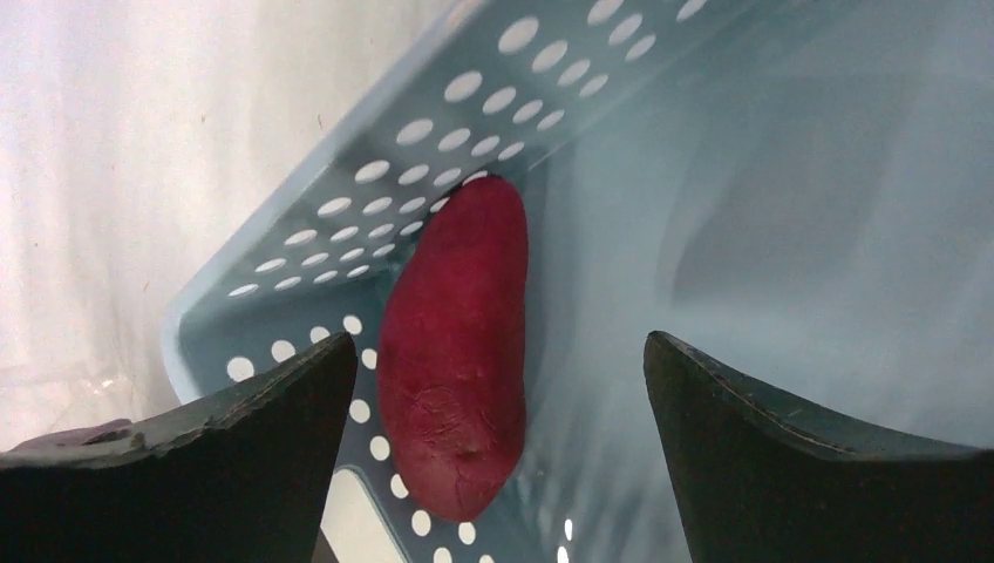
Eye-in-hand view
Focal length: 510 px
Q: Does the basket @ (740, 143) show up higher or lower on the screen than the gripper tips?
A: Higher
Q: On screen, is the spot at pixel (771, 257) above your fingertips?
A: Yes
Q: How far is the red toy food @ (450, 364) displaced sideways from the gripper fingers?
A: Left by 1.4 centimetres
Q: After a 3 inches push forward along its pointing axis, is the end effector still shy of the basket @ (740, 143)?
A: No
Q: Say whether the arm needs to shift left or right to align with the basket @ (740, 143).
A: Right
